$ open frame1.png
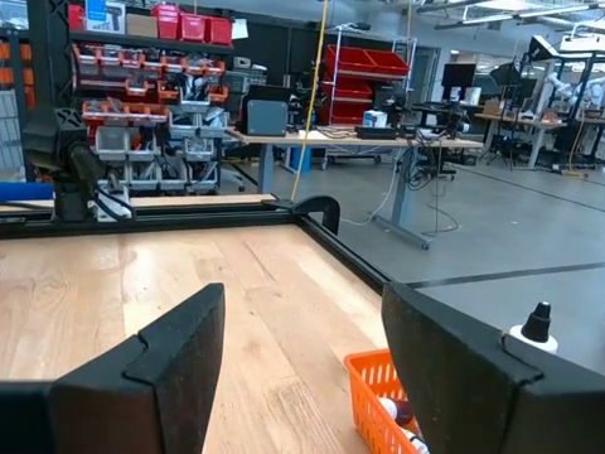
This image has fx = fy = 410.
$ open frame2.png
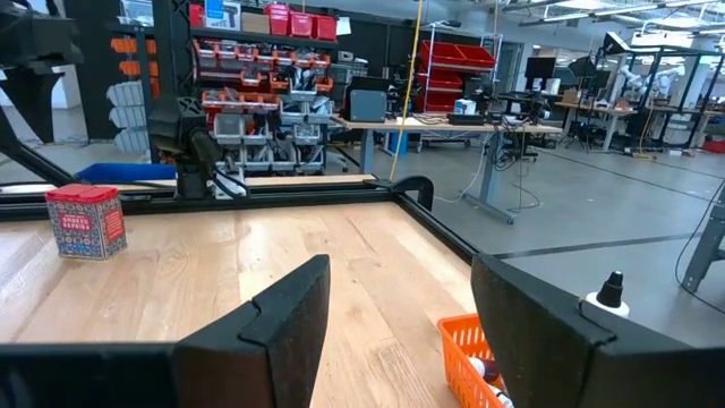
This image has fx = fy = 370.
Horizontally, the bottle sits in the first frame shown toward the right.
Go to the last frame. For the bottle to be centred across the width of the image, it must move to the left.
